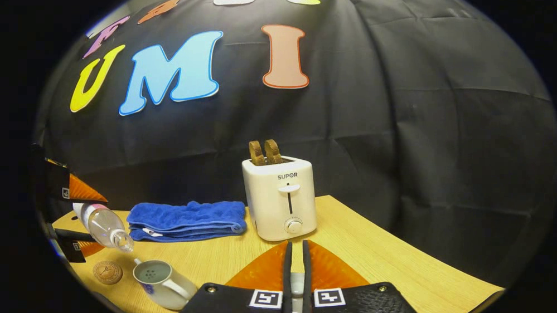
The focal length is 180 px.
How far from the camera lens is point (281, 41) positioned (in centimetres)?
51.1

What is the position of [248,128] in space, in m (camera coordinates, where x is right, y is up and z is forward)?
(-0.089, 0.093, 0.522)

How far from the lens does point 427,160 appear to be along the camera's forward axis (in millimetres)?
353

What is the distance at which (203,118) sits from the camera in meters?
0.478

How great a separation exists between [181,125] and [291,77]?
38.3 centimetres

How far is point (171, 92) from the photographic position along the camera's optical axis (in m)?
0.437

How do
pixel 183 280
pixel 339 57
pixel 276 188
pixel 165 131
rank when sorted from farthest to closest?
pixel 339 57 > pixel 165 131 > pixel 276 188 > pixel 183 280

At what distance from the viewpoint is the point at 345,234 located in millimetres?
305

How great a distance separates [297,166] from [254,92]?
13.00 inches

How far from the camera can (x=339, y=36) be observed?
1.752 ft

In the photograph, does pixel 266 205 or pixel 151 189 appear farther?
pixel 151 189

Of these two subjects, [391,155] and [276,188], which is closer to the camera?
[276,188]

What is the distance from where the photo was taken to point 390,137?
0.458 meters

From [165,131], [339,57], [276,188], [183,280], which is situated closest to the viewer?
[183,280]

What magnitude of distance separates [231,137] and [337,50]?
20.81 inches

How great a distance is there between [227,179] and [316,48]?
0.610m

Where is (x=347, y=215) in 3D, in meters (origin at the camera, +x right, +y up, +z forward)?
(0.167, -0.164, 0.389)

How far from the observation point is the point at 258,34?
0.489 m

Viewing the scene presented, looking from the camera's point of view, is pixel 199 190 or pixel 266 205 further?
pixel 199 190

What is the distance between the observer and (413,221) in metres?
0.378

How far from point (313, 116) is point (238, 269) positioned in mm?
524

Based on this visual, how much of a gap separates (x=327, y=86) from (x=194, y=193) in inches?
23.31

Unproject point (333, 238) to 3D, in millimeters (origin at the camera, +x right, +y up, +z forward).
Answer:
(102, -178, 296)
